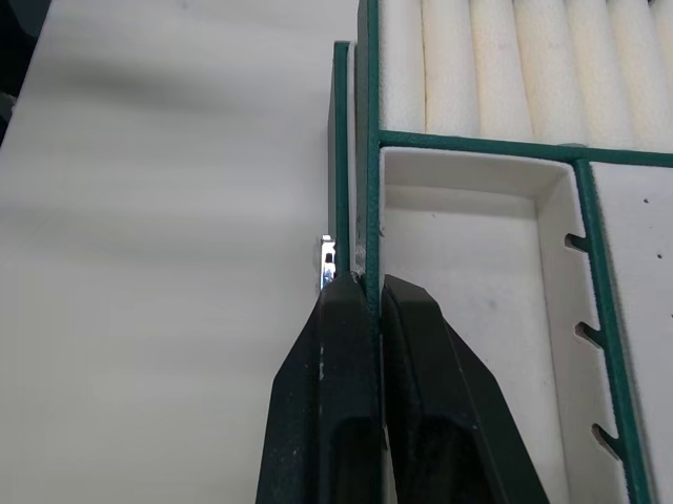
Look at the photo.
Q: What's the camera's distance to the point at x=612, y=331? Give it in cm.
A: 9.6 cm
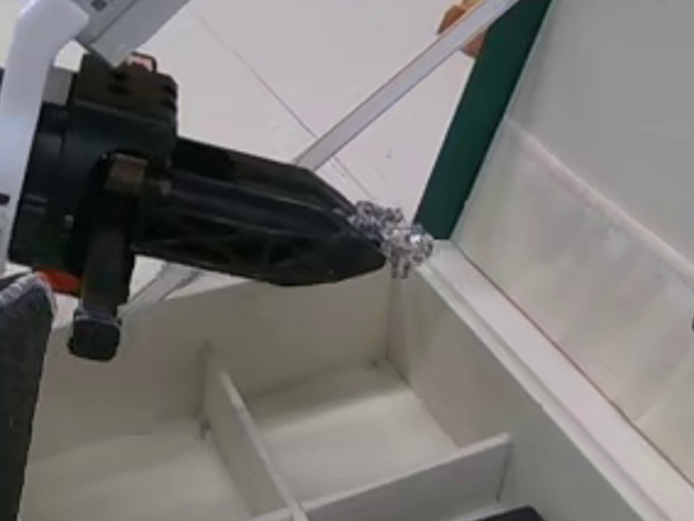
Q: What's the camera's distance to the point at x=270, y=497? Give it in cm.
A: 30.2 cm
